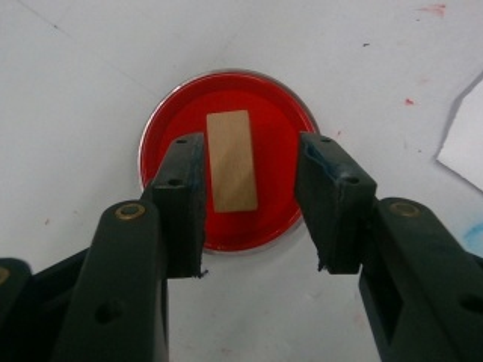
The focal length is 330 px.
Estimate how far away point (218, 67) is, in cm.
15.4
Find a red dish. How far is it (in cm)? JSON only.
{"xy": [163, 127], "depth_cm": 14.1}
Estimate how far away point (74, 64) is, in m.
0.16
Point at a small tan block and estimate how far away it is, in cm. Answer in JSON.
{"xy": [231, 160], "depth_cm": 10.6}
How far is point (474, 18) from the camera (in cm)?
14.3
